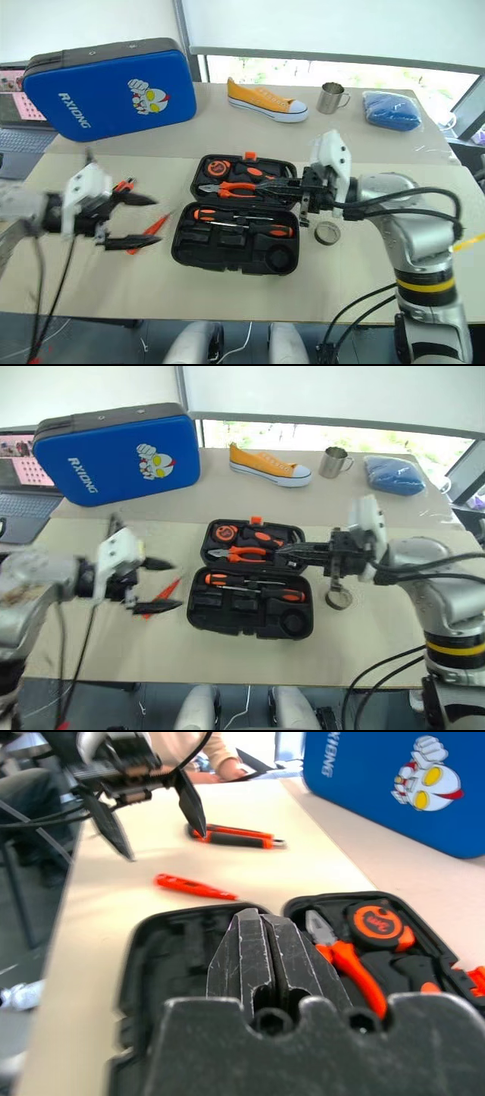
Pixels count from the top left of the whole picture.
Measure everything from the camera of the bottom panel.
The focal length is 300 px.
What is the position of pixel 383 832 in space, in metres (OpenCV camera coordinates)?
(0.235, -0.129, 0.487)

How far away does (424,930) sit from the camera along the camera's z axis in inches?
11.14

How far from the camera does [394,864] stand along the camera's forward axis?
41.7cm

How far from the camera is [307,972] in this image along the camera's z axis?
66mm

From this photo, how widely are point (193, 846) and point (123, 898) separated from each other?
0.139 m

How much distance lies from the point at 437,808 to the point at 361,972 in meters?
0.311

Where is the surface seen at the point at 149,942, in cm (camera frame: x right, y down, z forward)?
(-8.5, 3.0, 28.5)

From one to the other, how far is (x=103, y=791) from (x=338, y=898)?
0.260 m

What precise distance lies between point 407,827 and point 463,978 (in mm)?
291

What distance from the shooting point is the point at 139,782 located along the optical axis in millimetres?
302

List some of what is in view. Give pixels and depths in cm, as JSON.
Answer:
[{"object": "utility knife", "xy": [234, 836], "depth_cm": 43.8}]

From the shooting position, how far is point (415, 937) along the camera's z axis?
28.3cm

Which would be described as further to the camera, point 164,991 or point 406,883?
point 406,883

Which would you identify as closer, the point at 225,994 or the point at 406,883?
the point at 225,994

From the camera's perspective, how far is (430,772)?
16.00 inches

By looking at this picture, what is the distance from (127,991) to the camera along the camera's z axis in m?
0.237

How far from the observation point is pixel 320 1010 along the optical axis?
0.051 m

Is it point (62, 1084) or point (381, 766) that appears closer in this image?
point (62, 1084)
